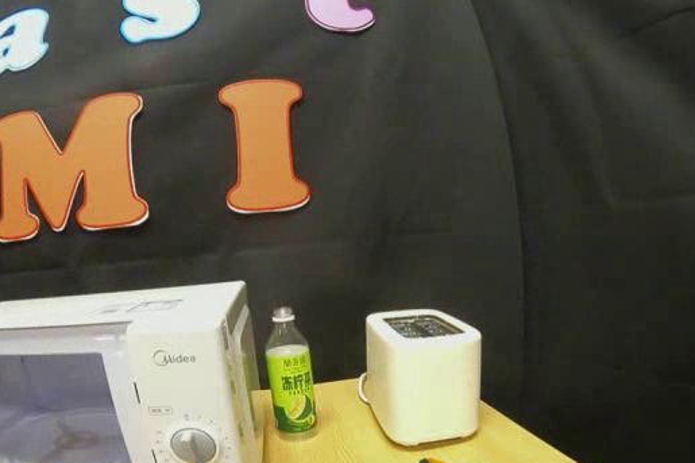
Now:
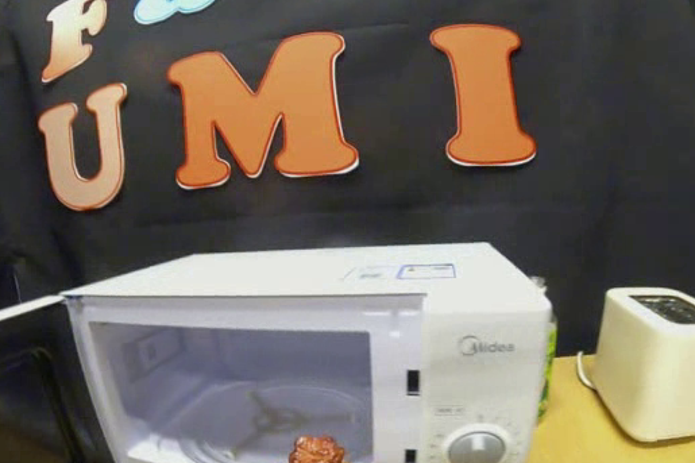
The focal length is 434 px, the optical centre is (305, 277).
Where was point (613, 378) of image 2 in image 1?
[376, 392]
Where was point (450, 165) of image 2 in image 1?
[230, 213]
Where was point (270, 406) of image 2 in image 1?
[71, 430]
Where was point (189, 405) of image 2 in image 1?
[6, 431]
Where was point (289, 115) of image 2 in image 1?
[90, 172]
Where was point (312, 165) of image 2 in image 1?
[108, 218]
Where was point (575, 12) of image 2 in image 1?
[364, 59]
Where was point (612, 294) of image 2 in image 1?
[369, 319]
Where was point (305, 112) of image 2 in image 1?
[104, 169]
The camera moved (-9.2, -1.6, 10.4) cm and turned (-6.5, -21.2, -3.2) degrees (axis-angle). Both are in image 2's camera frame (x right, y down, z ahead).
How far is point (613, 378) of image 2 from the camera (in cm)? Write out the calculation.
Match in image 1: (376, 392)
Lens distortion: too large to triangulate
Depth ~ 46.4 cm
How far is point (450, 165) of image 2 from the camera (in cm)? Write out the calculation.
Match in image 1: (230, 213)
Lens distortion: too large to triangulate
Depth ~ 74.2 cm
